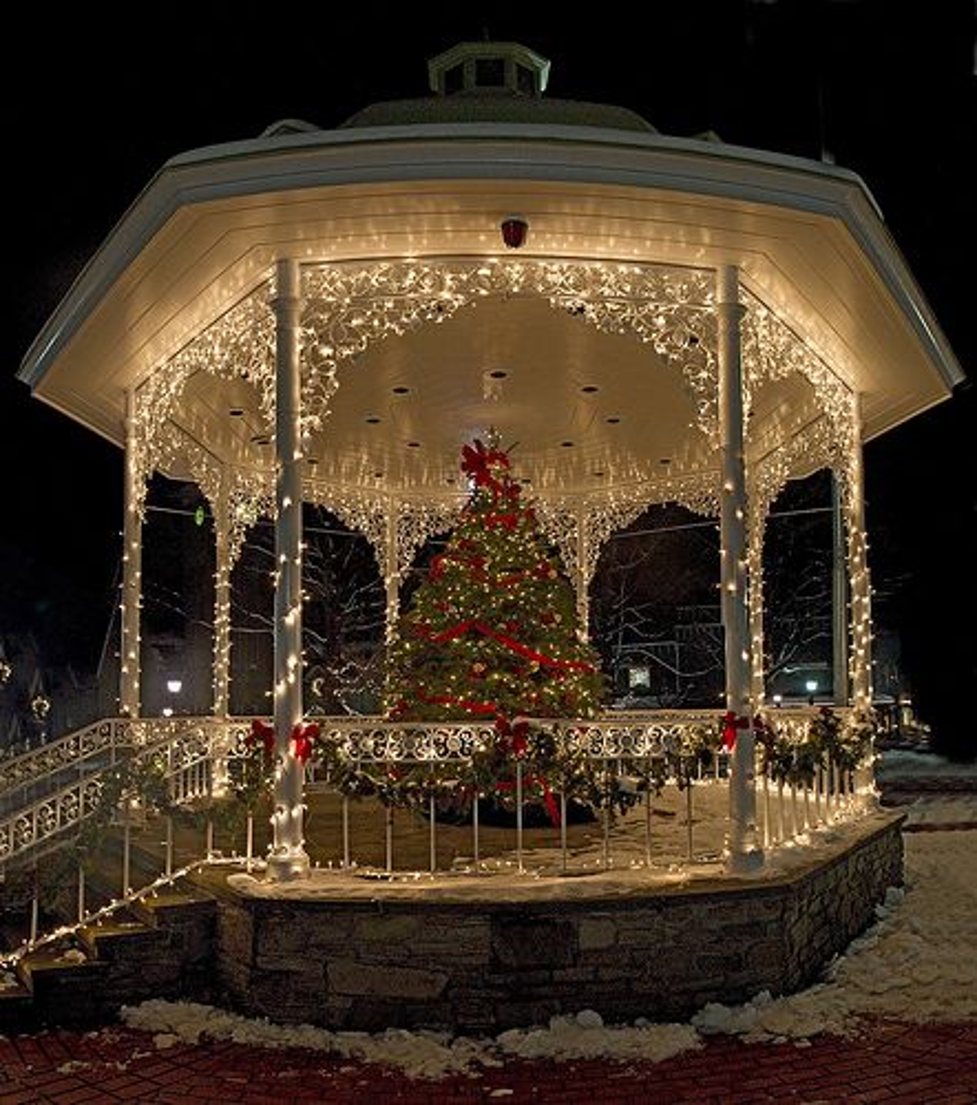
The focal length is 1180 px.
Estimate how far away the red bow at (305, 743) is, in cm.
667.2
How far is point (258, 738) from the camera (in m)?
6.746
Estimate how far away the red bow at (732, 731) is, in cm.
681.6
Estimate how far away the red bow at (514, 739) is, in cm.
662.1
